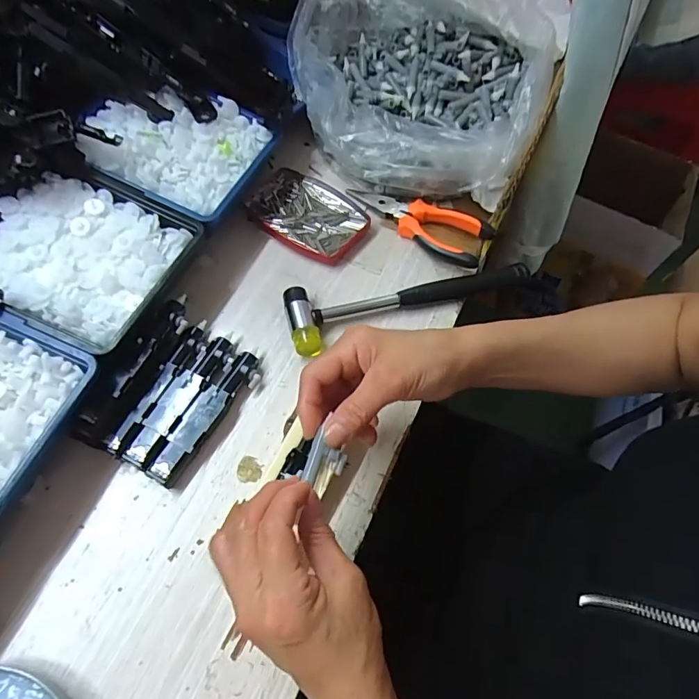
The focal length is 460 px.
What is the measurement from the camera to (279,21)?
0.534 meters

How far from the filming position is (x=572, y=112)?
1.411 ft

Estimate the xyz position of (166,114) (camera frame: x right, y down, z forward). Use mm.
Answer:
(-171, -220, 428)

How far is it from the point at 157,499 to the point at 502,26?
55.1cm

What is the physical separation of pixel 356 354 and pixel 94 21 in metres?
0.405

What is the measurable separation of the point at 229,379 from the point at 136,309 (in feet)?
0.299

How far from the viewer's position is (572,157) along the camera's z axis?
0.472 m

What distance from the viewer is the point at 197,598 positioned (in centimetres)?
31.3

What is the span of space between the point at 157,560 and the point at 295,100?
18.75 inches

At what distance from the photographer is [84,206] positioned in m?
0.388

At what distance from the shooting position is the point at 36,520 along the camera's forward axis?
1.100 ft

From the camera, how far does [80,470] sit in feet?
1.148

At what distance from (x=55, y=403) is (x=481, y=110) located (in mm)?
483

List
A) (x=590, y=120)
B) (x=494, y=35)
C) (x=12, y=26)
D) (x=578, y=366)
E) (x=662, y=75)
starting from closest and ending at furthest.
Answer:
(x=578, y=366) → (x=12, y=26) → (x=590, y=120) → (x=494, y=35) → (x=662, y=75)

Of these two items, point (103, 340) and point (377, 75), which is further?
point (377, 75)

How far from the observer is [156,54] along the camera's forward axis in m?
0.430

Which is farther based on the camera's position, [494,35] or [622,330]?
[494,35]

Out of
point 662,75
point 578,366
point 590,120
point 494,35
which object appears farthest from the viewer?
point 662,75

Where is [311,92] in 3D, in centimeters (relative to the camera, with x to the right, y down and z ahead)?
(-4.2, -28.2, 50.1)

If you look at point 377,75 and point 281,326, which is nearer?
point 281,326

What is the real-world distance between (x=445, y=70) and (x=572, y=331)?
0.347 meters

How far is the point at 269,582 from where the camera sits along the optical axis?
0.214 m

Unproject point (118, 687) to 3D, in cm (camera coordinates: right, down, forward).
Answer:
(-14.6, 21.4, 28.9)
